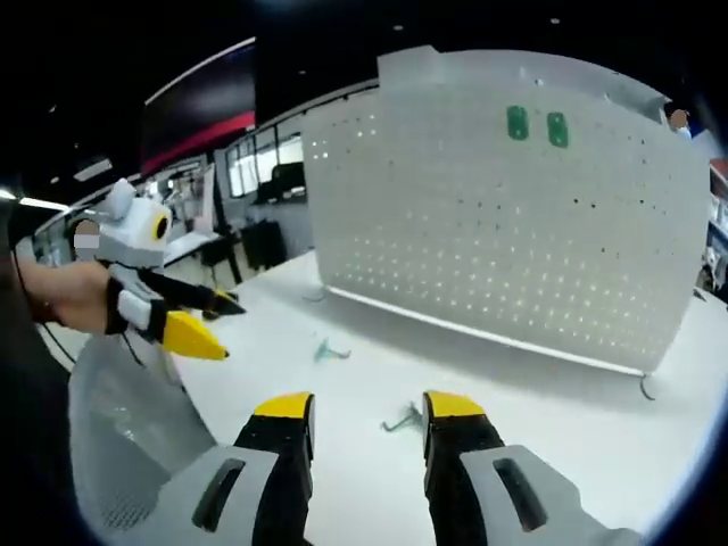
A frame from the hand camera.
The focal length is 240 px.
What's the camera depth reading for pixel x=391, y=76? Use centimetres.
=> 205.6 cm.
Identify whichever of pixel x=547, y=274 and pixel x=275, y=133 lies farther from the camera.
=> Pixel x=275, y=133.
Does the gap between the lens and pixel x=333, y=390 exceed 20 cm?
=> Yes.
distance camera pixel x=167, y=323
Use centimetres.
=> 11.5 cm.
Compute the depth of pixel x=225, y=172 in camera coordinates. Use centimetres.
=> 404.6 cm.
